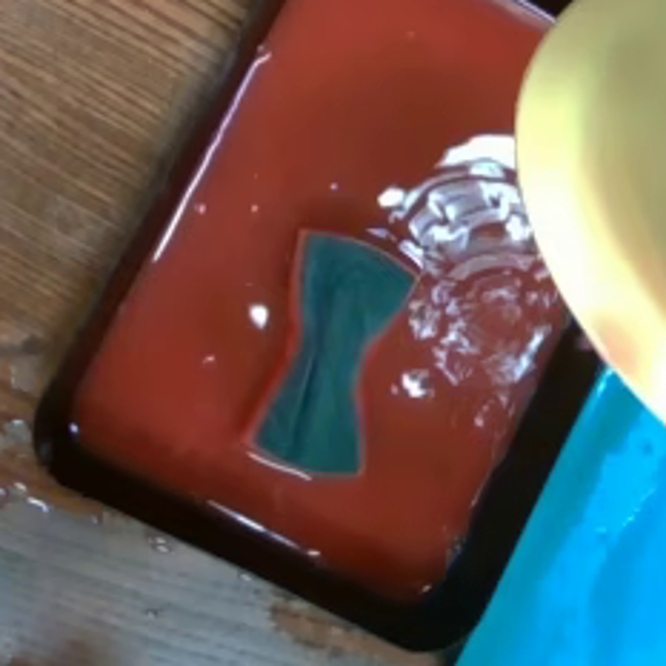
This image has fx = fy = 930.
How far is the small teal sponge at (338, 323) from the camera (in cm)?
38.6
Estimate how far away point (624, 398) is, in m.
0.408
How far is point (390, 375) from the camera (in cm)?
39.2
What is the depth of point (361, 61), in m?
0.396
